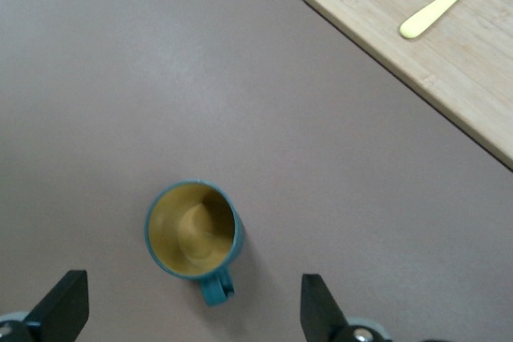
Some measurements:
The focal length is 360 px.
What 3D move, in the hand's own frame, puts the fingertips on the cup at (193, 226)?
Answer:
left by 1.8 cm, down by 3.6 cm and forward by 23.4 cm
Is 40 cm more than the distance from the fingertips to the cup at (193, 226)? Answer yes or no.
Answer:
yes
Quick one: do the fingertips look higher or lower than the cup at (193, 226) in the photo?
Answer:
lower
